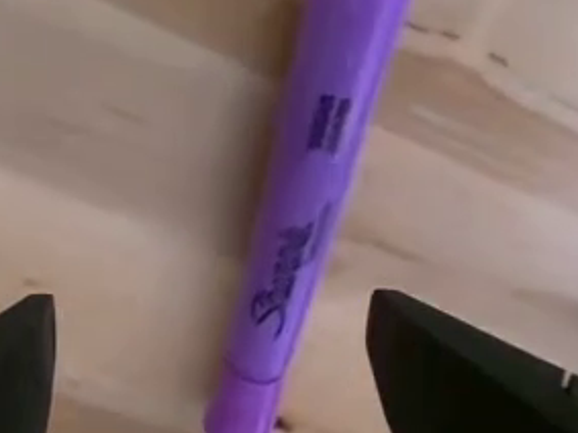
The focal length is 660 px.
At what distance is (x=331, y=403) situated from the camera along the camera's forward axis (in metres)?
0.19

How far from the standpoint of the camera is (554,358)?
0.19m

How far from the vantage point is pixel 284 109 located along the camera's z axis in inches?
5.30

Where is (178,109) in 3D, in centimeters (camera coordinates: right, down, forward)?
(-2.3, -2.3, 13.8)

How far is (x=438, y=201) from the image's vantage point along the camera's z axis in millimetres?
161

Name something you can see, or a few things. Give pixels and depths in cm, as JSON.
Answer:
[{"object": "purple marker", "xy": [299, 286], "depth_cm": 14.8}]

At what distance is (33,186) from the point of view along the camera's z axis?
141 mm

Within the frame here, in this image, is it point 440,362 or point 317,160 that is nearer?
point 440,362

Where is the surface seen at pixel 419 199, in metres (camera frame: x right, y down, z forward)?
(0.029, -0.004, 0.160)

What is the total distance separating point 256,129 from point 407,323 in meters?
0.06

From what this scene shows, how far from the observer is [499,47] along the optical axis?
145 millimetres

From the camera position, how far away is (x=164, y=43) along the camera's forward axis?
0.429 feet

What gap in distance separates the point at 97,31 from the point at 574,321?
0.460 ft

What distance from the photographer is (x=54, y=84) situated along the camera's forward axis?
0.428 feet

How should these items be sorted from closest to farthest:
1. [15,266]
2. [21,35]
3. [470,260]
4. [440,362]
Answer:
1. [440,362]
2. [21,35]
3. [15,266]
4. [470,260]

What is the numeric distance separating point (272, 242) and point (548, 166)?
0.07 meters

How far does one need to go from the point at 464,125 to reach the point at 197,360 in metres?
0.09

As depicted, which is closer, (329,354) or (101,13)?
(101,13)
